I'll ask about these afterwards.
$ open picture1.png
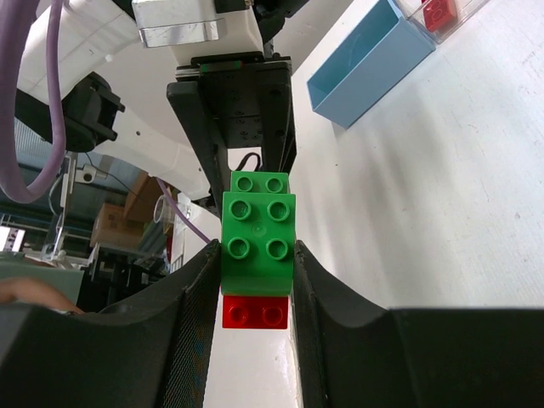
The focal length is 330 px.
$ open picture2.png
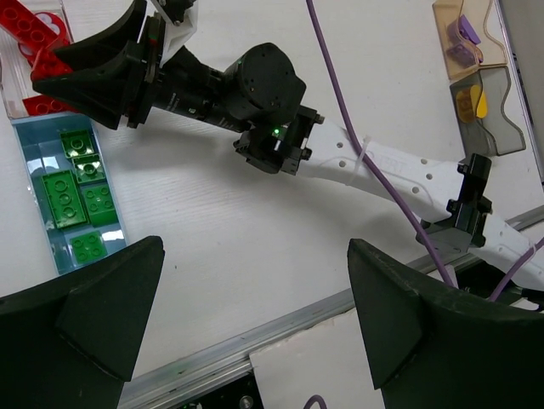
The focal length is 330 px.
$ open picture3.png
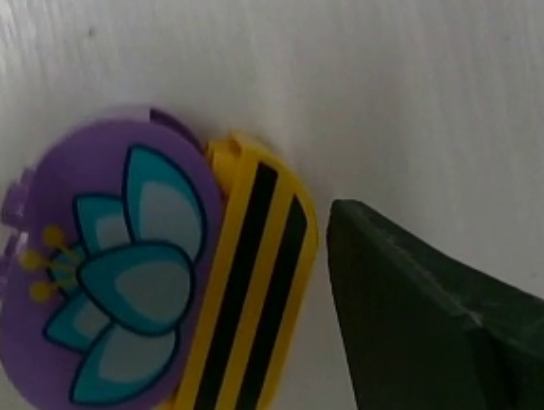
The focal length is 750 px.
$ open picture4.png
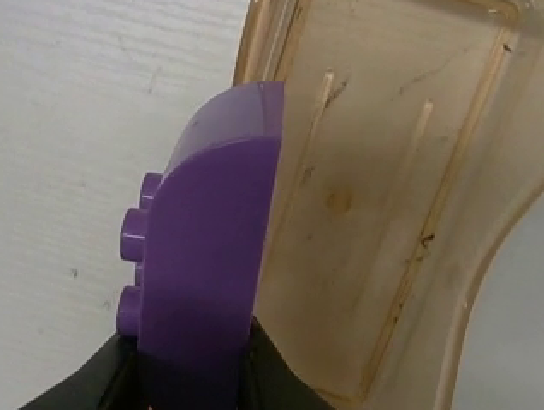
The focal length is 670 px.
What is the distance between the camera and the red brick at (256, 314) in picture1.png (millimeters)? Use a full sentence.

Along the camera's viewing axis, the red brick at (256, 314) in picture1.png is 159 mm out.

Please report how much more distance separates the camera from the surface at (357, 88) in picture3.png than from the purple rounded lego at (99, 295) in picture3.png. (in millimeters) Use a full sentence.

With the purple rounded lego at (99, 295) in picture3.png set to zero depth, the surface at (357, 88) in picture3.png sits at 31 mm.

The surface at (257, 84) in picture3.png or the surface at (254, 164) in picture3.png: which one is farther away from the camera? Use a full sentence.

Between the surface at (257, 84) in picture3.png and the surface at (254, 164) in picture3.png, the object deeper in the scene is the surface at (257, 84) in picture3.png.

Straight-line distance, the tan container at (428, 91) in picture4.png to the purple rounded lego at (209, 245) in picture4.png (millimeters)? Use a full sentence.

The real-world distance between the tan container at (428, 91) in picture4.png and the purple rounded lego at (209, 245) in picture4.png is approximately 126 mm.

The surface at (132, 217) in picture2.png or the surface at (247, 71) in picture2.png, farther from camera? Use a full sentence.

Of the surface at (132, 217) in picture2.png and the surface at (247, 71) in picture2.png, the one farther from the camera is the surface at (132, 217) in picture2.png.

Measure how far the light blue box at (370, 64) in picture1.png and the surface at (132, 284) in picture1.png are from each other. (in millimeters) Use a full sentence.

The segment joining the light blue box at (370, 64) in picture1.png and the surface at (132, 284) in picture1.png has a length of 2289 mm.

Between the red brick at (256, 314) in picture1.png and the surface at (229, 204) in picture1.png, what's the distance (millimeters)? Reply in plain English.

Straight-line distance, the red brick at (256, 314) in picture1.png to the surface at (229, 204) in picture1.png: 55 mm.

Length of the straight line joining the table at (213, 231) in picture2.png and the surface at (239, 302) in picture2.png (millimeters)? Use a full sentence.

The actual distance between the table at (213, 231) in picture2.png and the surface at (239, 302) in picture2.png is close to 109 mm.

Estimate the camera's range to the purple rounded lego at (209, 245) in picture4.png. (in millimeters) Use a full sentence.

From the lens, the purple rounded lego at (209, 245) in picture4.png is about 112 mm away.

